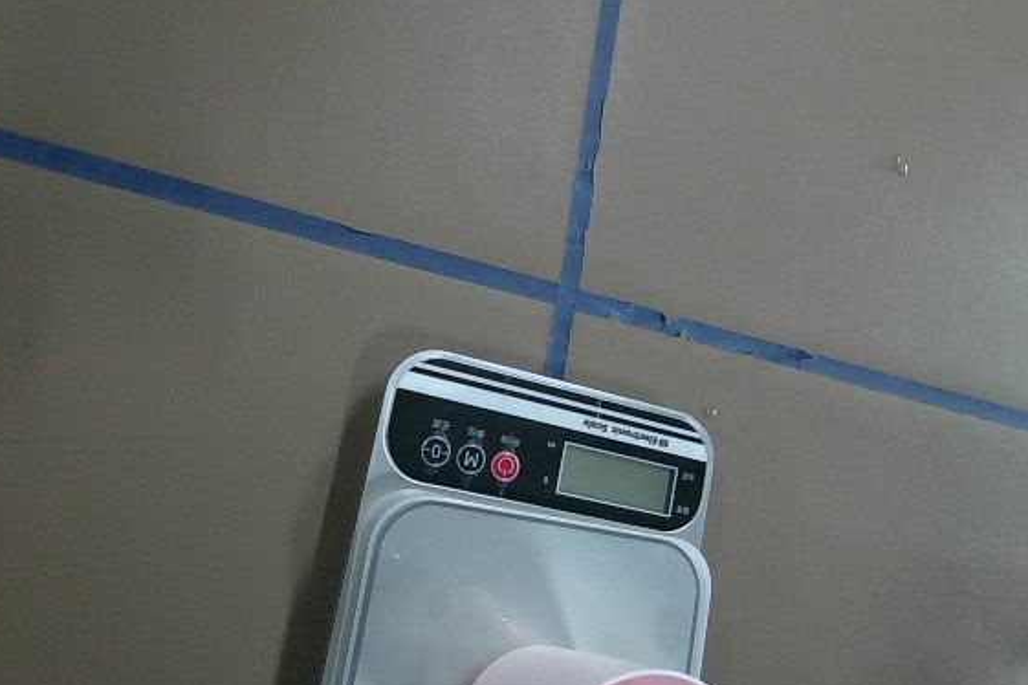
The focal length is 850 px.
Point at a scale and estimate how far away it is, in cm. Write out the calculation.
Pixel: (532, 510)
Endpoints: (346, 576), (700, 655)
Span in the image = √((700 − 346)² + (655 − 576)²) = 363 px
Real span ≈ 14.6 cm
Depth = focal length × real span ÷ span in the image = 850 × 14.6 ÷ 363 = 34.2 cm
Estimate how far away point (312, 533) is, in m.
0.32
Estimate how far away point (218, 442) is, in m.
0.31
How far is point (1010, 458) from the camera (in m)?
0.46
